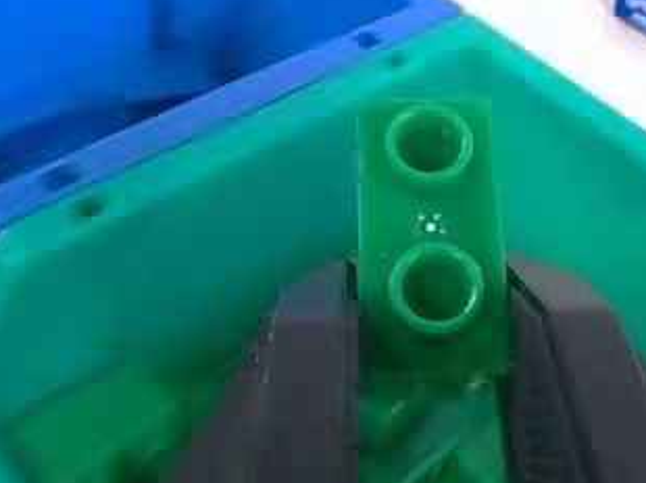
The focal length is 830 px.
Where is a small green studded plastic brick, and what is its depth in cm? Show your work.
Position in the image: (430, 232)
Endpoints: (424, 100), (437, 387)
Size in pixels = sqrt((437 - 424)**2 + (387 - 100)**2) = 287 px
True size ~ 3.4 cm
Depth = focal length * true size / size in pixels = 830 * 3.4 / 287 = 9.8 cm
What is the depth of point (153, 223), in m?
0.177
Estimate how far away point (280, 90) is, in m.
0.200
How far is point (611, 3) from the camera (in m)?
0.386
